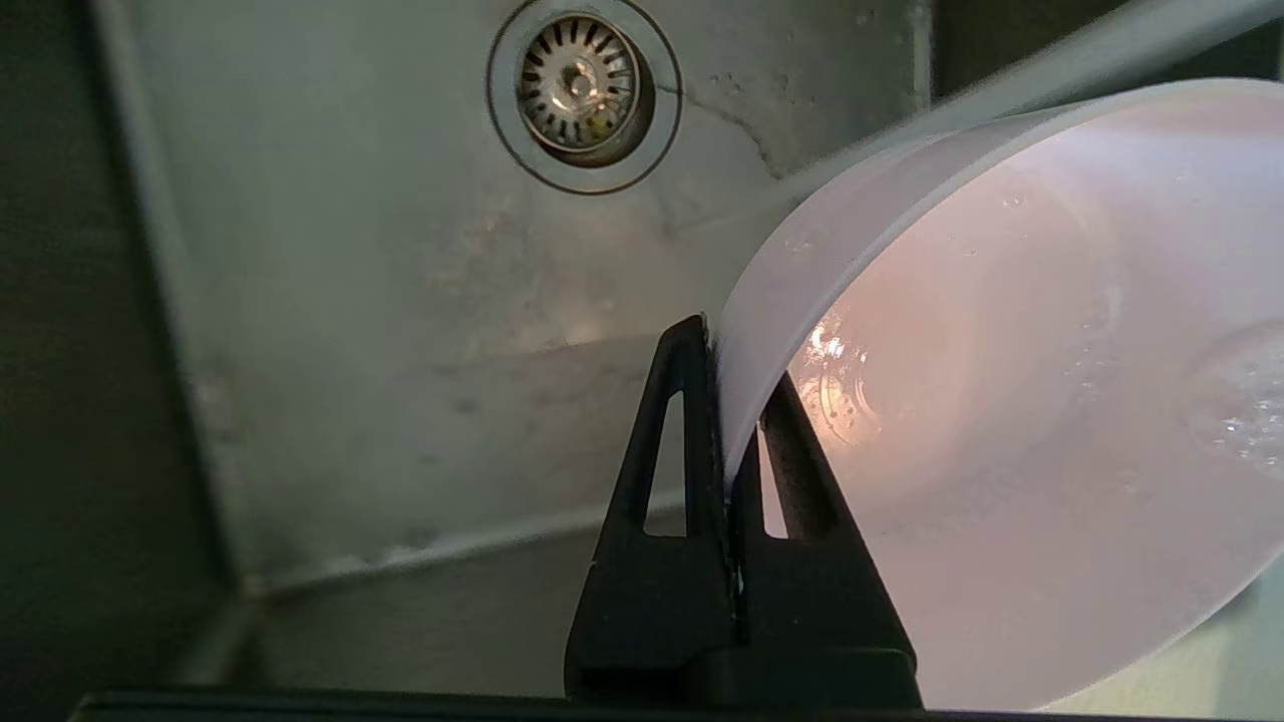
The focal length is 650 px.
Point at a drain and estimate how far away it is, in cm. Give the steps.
Location: (586, 121)
Endpoints: (489, 96), (679, 96)
Size in the image = 679 - 489 = 190 px
Real size ≈ 11.9 cm
Distance from the camera = focal length × real size / size in the image = 650 × 11.9 / 190 = 40.7 cm
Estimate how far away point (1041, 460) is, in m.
0.185
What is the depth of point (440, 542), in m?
0.423
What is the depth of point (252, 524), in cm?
38.7
